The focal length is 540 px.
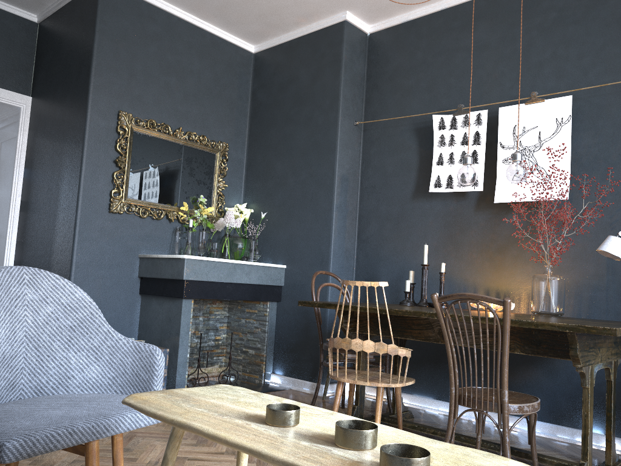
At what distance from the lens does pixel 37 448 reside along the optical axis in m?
1.31

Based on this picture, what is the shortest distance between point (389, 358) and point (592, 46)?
2.30m

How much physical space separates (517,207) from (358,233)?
1.30 meters

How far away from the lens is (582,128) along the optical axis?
3.29 metres

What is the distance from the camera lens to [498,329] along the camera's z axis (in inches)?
80.1

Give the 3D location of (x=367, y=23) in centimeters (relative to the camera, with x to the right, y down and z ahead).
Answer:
(47, -180, 445)

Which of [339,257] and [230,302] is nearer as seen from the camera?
[339,257]

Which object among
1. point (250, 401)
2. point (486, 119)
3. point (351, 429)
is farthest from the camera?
point (486, 119)

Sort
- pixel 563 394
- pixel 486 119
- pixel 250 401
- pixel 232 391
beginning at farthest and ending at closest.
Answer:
pixel 486 119
pixel 563 394
pixel 232 391
pixel 250 401

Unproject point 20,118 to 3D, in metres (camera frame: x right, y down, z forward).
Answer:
(-2.47, -1.05, 4.58)

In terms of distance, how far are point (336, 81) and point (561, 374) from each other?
2673 millimetres

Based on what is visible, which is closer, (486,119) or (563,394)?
(563,394)

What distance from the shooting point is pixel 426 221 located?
3.96 m

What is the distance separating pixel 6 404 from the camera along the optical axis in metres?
1.54

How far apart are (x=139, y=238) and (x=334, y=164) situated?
5.30ft

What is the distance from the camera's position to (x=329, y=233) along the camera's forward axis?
4177 mm

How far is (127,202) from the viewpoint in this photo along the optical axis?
4.04m

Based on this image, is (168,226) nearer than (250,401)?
No

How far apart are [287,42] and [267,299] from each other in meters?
2.26

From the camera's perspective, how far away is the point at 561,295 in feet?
9.90

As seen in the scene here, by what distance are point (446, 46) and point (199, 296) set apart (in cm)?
258

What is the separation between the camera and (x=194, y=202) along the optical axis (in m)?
4.51

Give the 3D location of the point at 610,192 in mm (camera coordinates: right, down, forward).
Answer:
(1761, -287, 3151)
